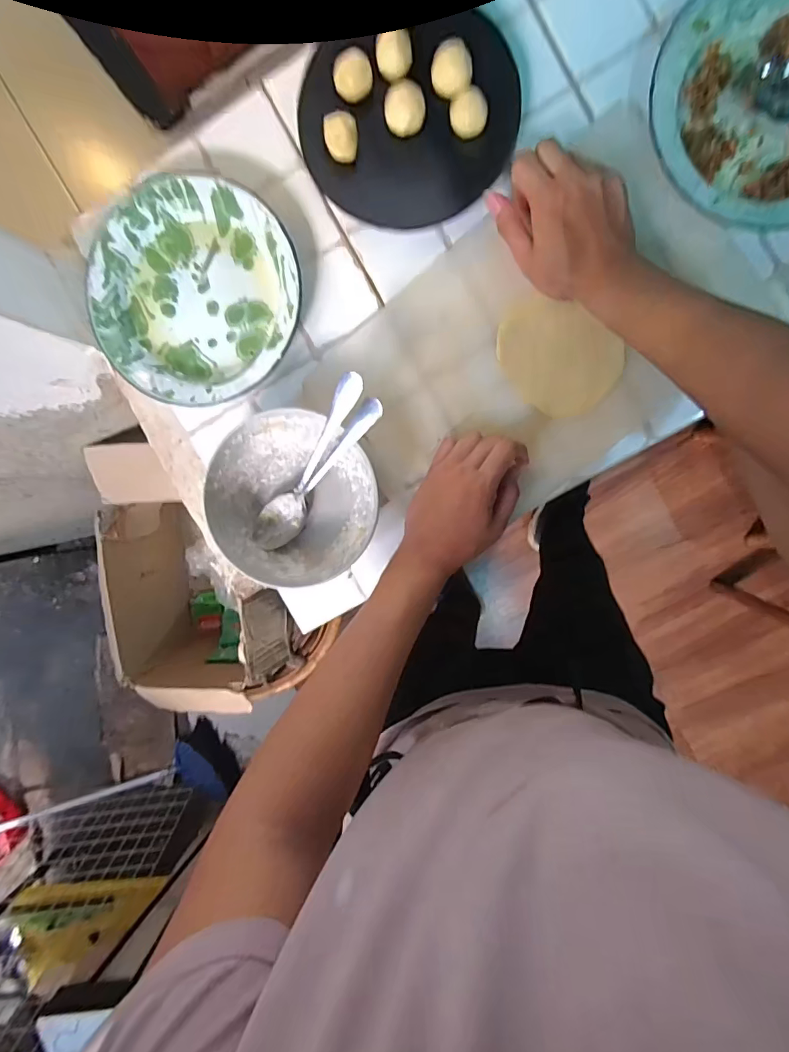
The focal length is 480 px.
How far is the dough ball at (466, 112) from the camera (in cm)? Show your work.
Opposite edges: (470, 85), (470, 140)
Real size across the line of sight ~ 5.0 cm
Size in pixels = 140 - 85 = 55 px
Depth = focal length * real size / size in pixels = 480 * 5.0 / 55 = 43.6 cm
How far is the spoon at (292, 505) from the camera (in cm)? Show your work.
Opposite edges: (362, 379), (261, 547)
Real size across the line of sight ~ 18.9 cm
Size in pixels = sqrt((362 - 261)**2 + (547 - 379)**2) = 196 px
Depth = focal length * real size / size in pixels = 480 * 18.9 / 196 = 46.3 cm
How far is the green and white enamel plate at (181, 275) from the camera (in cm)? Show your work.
Opposite edges: (194, 173), (194, 408)
Real size across the line of sight ~ 23.6 cm
Size in pixels = 408 - 173 = 235 px
Depth = focal length * real size / size in pixels = 480 * 23.6 / 235 = 48.2 cm
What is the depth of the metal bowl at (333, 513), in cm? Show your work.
Opposite edges: (290, 407), (290, 588)
Real size across the line of sight ~ 18.1 cm
Size in pixels = 588 - 407 = 181 px
Depth = focal length * real size / size in pixels = 480 * 18.1 / 181 = 48.0 cm
